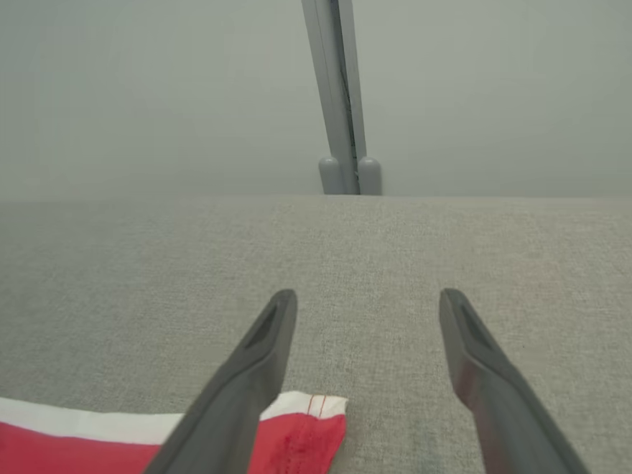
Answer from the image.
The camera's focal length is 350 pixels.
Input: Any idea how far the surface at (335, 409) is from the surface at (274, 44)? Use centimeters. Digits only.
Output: 53.9
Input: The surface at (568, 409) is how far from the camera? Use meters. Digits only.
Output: 0.146
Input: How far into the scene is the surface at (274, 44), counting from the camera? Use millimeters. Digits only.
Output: 553
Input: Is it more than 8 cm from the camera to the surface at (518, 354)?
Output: Yes
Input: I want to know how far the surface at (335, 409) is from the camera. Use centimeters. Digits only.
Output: 16.1
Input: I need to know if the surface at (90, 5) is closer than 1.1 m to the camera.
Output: Yes
